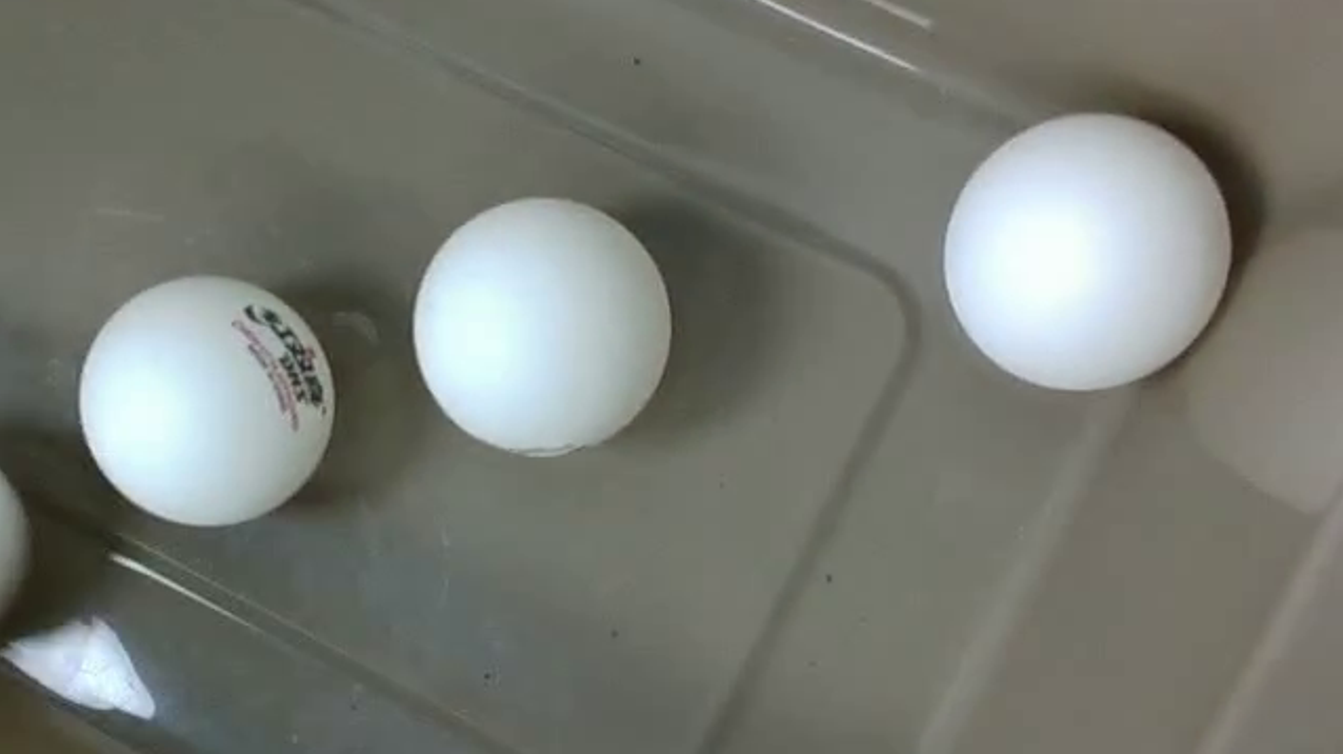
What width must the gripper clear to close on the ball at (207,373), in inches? 1.6 in.
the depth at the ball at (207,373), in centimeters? 29.6 cm.
